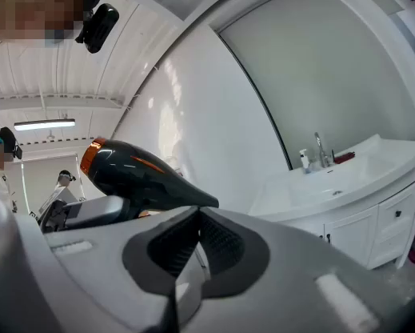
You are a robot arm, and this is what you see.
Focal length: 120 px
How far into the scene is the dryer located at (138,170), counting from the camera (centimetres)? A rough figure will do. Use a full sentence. Along the camera's viewing axis, the dryer located at (138,170) is 15 centimetres out.
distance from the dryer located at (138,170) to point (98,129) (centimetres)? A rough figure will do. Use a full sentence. Point (98,129) lies at a distance from the dryer located at (138,170) of about 392 centimetres.
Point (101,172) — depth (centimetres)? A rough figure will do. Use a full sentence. Point (101,172) has a depth from the camera of 13 centimetres.
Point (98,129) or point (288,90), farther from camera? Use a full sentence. Comparing point (288,90) and point (98,129), the more distant object is point (98,129).
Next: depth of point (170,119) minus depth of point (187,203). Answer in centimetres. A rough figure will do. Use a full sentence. From the camera, point (170,119) is more distant than point (187,203) by 126 centimetres.
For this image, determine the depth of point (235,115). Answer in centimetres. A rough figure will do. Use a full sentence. From the look of it, point (235,115) is 102 centimetres from the camera.
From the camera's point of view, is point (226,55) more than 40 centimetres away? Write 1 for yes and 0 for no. 1
